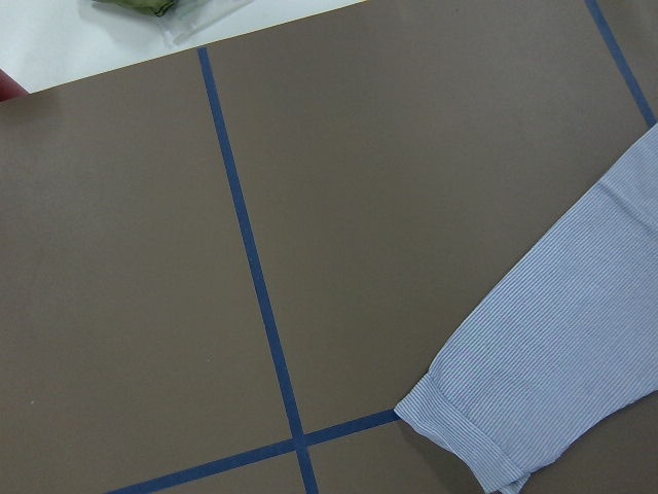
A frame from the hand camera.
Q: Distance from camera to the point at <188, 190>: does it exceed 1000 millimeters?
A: No
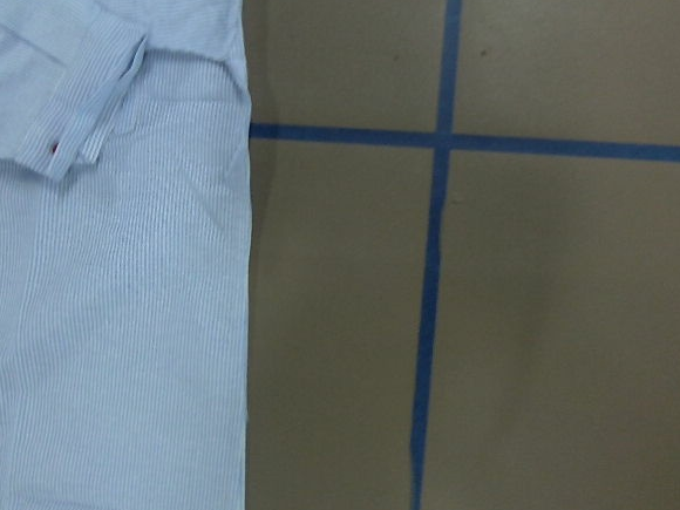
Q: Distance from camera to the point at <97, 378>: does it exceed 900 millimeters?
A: No
